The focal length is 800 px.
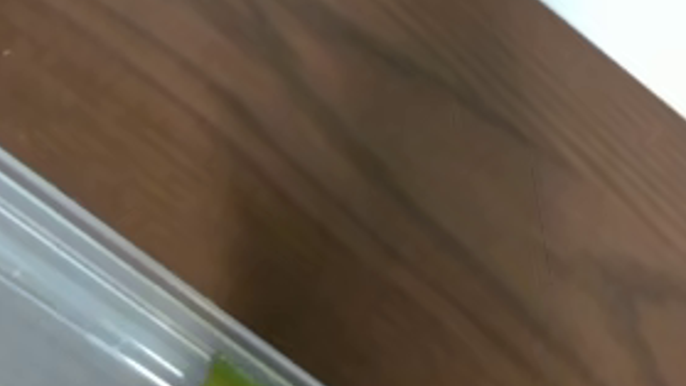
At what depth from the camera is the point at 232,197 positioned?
30.7 centimetres

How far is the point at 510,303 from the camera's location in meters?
0.324

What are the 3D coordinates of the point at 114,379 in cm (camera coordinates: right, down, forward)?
(-7.7, 6.4, 27.0)

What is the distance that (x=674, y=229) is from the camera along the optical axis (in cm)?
36.0

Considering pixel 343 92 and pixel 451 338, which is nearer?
pixel 451 338

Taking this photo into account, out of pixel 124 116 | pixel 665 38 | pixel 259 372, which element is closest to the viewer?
pixel 259 372

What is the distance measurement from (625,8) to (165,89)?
211 mm

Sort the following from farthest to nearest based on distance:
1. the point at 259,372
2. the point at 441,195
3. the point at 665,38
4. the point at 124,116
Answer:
the point at 665,38 → the point at 441,195 → the point at 124,116 → the point at 259,372

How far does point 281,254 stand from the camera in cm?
30.5

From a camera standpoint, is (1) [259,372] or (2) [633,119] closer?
(1) [259,372]

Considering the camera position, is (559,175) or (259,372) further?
(559,175)

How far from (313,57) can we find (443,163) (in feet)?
0.229

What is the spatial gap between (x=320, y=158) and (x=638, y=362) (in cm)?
16.0

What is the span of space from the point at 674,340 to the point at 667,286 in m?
0.024

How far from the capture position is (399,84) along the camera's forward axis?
346mm

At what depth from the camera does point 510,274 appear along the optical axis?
32.8cm

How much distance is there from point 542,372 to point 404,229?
0.081 meters

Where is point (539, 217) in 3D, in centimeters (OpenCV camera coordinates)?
(8.5, 1.1, 34.2)

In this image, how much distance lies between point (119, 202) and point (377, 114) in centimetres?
11.1

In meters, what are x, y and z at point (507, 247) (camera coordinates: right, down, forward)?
(0.069, 0.023, 0.333)

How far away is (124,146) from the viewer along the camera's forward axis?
30.3 cm

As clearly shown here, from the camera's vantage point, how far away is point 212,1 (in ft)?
1.097

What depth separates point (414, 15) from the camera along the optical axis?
14.19 inches
